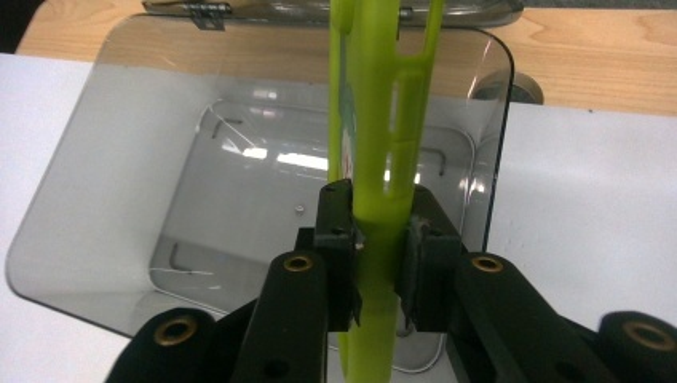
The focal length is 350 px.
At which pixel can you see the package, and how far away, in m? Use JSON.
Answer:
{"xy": [376, 184], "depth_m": 0.081}

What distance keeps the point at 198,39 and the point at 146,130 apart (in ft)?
0.250

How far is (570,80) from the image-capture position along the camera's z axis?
0.254m

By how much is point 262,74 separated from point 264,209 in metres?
0.105

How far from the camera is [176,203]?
282 millimetres

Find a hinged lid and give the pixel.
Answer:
(320, 7)

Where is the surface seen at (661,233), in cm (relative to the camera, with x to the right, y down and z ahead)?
(18.9, 2.4, 20.0)

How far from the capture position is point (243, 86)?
296 millimetres

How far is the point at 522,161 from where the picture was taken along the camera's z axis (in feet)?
0.751

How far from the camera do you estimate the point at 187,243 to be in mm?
269

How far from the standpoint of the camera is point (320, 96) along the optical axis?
0.274 meters

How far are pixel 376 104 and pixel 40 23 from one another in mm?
538

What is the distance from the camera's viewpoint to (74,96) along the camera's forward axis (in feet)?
1.130

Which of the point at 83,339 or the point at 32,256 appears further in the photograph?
the point at 83,339

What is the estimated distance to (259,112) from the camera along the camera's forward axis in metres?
0.286

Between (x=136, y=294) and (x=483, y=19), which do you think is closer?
(x=483, y=19)

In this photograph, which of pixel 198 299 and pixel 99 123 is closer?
pixel 99 123

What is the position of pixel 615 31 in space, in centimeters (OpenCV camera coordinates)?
(20.7, -12.0, 25.6)

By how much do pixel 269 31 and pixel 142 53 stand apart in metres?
0.092
